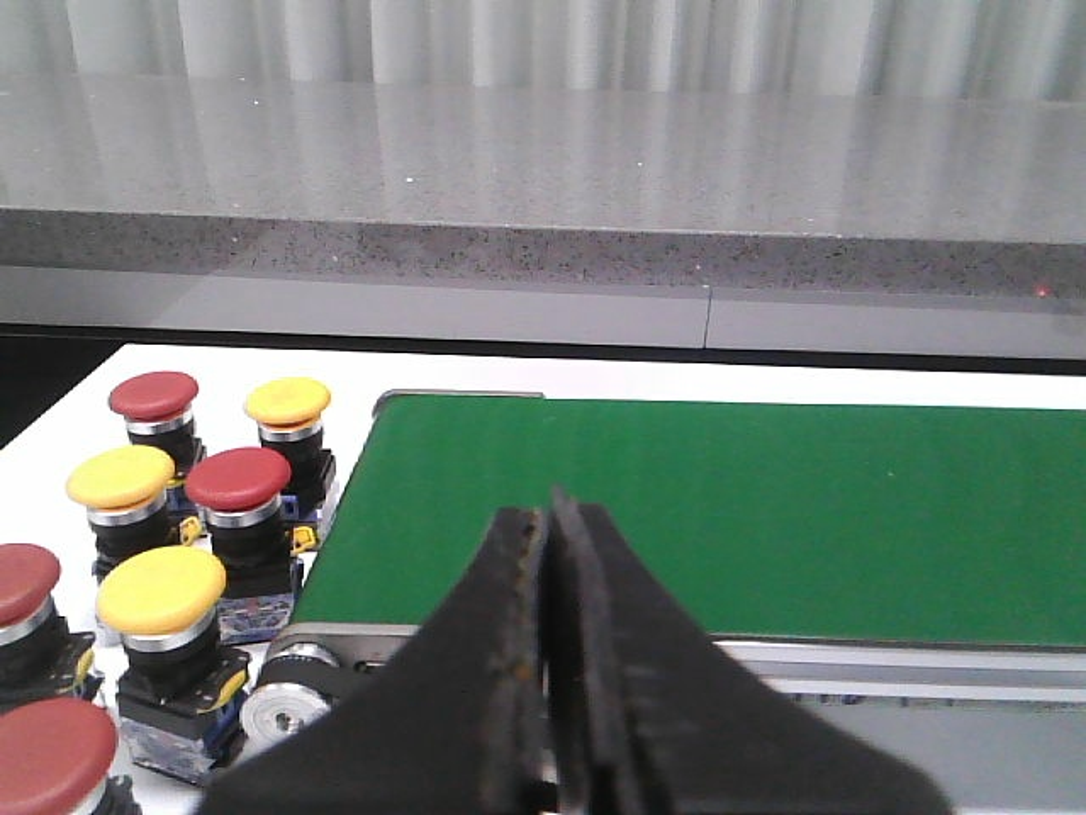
Which one's nearer, the red button at pixel (240,479) or the yellow button at pixel (160,593)?
Answer: The yellow button.
Would you say the red button at pixel (240,479) is wider than 7.6 centimetres? Answer yes or no.
Answer: No.
